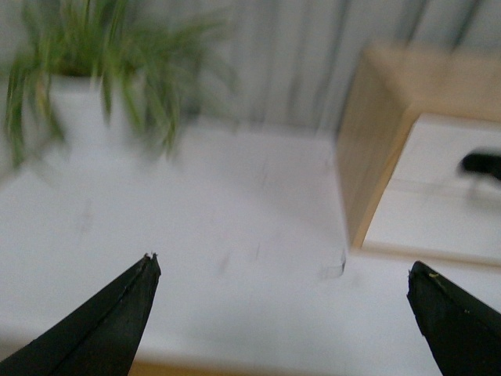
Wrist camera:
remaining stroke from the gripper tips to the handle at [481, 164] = 21.0 cm
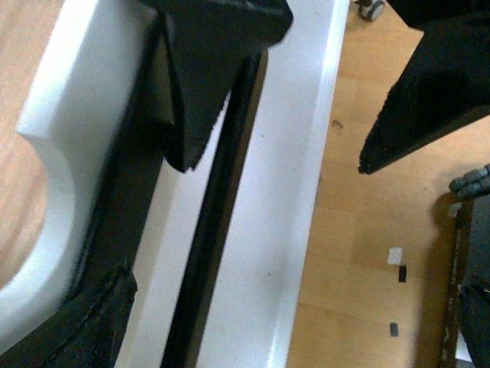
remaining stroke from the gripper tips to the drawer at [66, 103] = 0.6 cm
